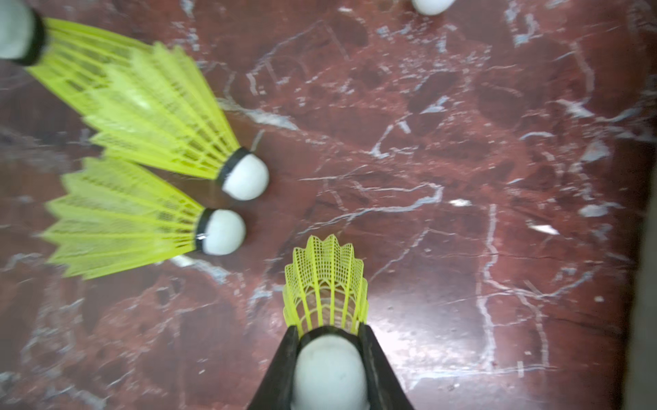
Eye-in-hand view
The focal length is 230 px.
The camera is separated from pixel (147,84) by 4.2 in.
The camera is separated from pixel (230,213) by 5.5 in.
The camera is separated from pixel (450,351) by 5.6 in.
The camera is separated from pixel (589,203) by 5.2 in.
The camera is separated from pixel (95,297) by 6.5 in.
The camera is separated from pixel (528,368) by 5.4 in.
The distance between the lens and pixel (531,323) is 5.4 in.
